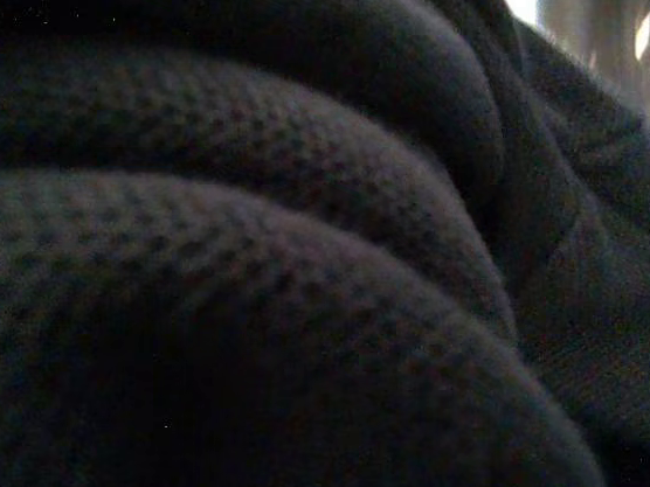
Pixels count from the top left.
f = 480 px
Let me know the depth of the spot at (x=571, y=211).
about 6.4 centimeters
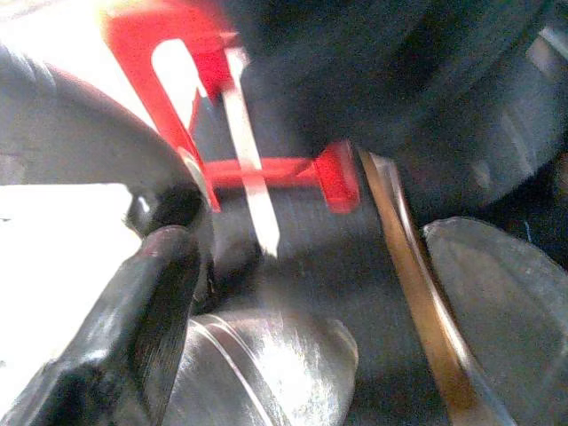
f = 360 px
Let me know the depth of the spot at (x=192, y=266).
about 8.5 centimeters
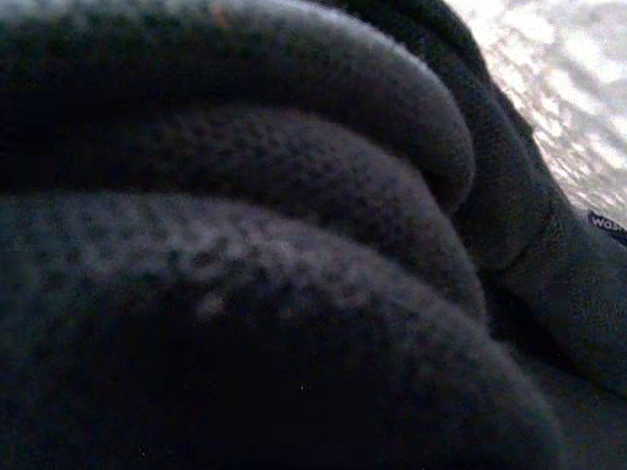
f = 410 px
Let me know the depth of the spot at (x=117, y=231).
about 4.4 centimeters
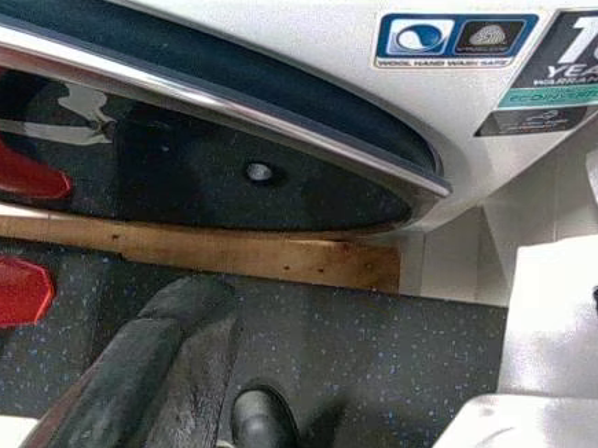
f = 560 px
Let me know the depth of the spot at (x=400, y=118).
about 24.4 centimeters
